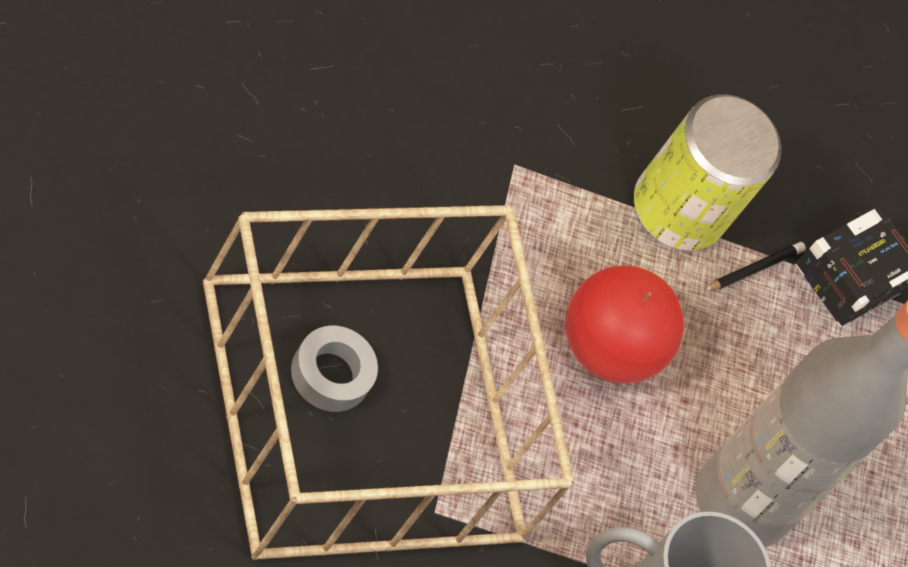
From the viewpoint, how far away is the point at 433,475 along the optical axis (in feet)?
7.643

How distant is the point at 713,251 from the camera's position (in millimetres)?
2487

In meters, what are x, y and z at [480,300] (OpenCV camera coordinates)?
(0.019, 0.012, 2.406)

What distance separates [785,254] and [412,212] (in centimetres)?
34.0

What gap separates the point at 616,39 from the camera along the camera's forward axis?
254.8cm

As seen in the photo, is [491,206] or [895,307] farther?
[895,307]

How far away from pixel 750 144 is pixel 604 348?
18.6cm

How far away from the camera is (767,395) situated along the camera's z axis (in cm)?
244.5

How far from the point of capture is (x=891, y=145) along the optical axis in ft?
8.484

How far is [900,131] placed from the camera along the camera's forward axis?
2595 millimetres

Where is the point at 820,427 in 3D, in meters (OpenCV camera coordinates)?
(0.241, 0.095, 2.226)

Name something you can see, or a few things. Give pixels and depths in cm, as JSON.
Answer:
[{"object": "can", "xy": [707, 172], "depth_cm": 238.6}]

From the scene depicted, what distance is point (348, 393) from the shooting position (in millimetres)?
2313

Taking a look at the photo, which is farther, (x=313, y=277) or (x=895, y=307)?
(x=895, y=307)

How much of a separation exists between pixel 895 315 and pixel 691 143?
28.1 cm

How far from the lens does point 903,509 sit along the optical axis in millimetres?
2437

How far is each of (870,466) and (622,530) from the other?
27.5cm
